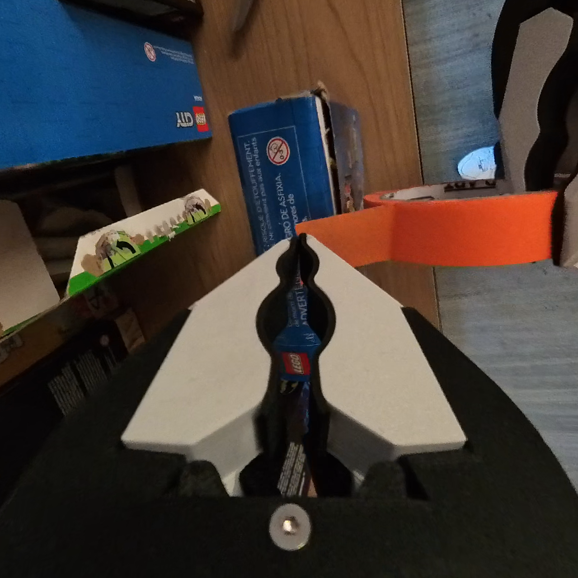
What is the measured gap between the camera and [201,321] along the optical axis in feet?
0.31

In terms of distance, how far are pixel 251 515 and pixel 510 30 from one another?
0.21 meters

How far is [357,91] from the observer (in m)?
0.27

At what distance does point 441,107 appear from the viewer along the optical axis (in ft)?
4.06

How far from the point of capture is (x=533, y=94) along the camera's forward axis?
14.0cm

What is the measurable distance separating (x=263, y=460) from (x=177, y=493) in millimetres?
228

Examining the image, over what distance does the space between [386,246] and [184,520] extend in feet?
0.42

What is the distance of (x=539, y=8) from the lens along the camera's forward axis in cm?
14.2

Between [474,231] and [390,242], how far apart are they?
0.03 m

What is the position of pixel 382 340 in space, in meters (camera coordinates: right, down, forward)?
(0.022, 0.012, 0.086)

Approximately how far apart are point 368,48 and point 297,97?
0.538 feet

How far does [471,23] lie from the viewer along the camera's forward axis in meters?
1.11

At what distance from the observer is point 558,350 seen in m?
1.49

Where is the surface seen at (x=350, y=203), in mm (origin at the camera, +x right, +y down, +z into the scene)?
(36, -50, 205)

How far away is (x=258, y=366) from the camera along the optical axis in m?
0.08

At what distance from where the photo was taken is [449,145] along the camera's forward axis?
4.205 feet

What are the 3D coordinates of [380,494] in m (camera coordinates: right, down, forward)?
(0.014, 0.032, 0.058)
